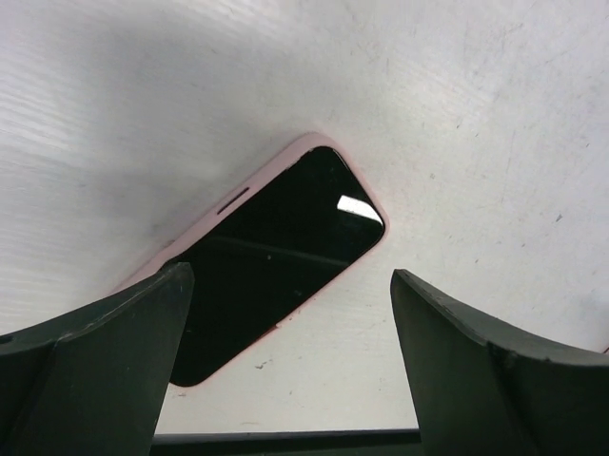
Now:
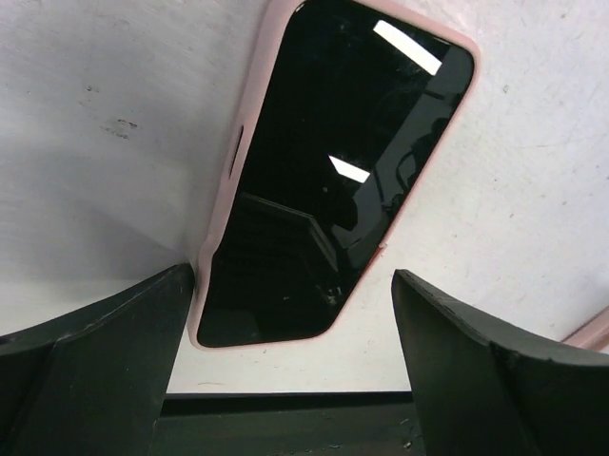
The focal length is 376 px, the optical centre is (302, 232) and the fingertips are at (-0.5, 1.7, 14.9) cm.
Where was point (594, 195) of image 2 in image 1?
[550, 235]
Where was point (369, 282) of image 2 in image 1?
[367, 327]
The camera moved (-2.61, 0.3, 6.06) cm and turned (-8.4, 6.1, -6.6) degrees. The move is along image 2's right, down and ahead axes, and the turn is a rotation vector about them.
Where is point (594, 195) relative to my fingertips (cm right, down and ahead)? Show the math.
In image 1: (550, 235)
Lens distortion: small
Without the rotation = (550, 235) rotated by (8.4, -6.1, 6.6) degrees = (498, 206)
Disparity in x = 498 − 594 = -96 px
Pixels from centre = 498 − 302 = 196 px
Depth = (focal length × move right − pixels from centre × move ahead) / disparity = (376 × (-2.61) − 196 × 6.06) / (-96) = (-981.36 − 1187.76) / (-96) = -2169.12 / (-96) = 22.6 cm
Right of the camera ≈ 17.8 cm
Down from the camera ≈ -2.3 cm
From the fingertips = (right, down, depth) − fingertips = (17.8, -2.3, 22.6) − (-0.5, 1.7, 14.9) = (18.3, -4.0, 7.7) cm
Between the fingers? no
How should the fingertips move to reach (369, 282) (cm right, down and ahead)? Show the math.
In image 1: (367, 327)
Lens distortion: small
Without the rotation = (367, 327) rotated by (8.4, -6.1, 6.6) degrees = (317, 274)
Disparity in x = 317 − 369 = -52 px
Pixels from centre = 317 − 302 = 15 px
Depth = (focal length × move right − pixels from centre × move ahead) / disparity = (376 × (-2.61) − 15 × 6.06) / (-52) = (-981.36 − 90.9) / (-52) = -1072.26 / (-52) = 20.6 cm
Right of the camera = (x − centre x) × depth / focal length = (369 − 302) × 20.6 / 376 = 3.7 cm
Down from the camera = (y − centre y) × depth / focal length = (282 − 232) × 20.6 / 376 = 2.7 cm
From the fingertips = (right, down, depth) − fingertips = (3.7, 2.7, 20.6) − (-0.5, 1.7, 14.9) = (4.2, 1.0, 5.7) cm
Between the fingers? no
